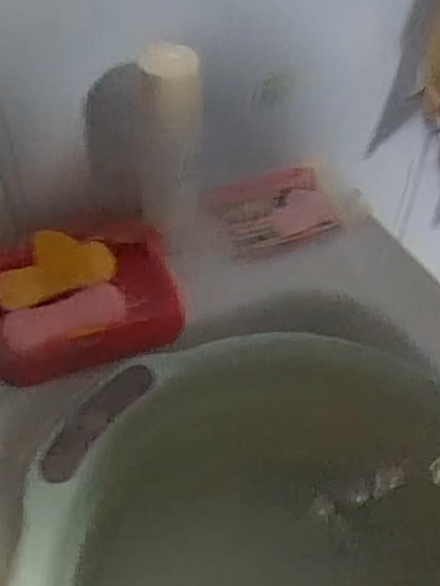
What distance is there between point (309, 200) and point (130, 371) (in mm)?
242

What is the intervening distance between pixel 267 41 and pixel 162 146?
4.68 inches

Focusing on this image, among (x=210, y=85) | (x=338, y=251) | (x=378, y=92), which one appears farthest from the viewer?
(x=378, y=92)

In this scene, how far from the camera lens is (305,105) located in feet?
1.759

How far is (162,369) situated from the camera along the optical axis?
1.256 ft

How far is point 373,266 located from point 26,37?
30.8cm

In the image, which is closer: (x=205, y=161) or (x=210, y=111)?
(x=210, y=111)

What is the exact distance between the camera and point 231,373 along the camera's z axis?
15.81 inches

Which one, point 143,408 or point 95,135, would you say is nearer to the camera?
point 143,408

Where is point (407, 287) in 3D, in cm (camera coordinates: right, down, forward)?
(14.9, -0.4, 49.5)

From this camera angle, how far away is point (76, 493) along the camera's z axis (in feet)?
1.151

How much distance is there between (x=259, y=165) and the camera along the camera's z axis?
1.878ft

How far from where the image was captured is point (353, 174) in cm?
62.5

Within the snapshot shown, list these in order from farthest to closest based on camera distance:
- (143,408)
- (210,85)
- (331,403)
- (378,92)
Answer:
(378,92)
(210,85)
(331,403)
(143,408)

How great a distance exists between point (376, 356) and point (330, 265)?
0.125 m

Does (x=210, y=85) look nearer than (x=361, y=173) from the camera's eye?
Yes

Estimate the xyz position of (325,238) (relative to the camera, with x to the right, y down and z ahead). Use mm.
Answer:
(89, -46, 526)

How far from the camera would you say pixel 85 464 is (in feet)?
1.168

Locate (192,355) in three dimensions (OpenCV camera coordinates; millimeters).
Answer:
(-17, 39, 392)

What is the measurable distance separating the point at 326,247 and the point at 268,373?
0.519ft

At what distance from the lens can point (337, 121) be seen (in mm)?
574

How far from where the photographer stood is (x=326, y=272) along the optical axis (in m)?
0.511

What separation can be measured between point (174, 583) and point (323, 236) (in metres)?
0.288
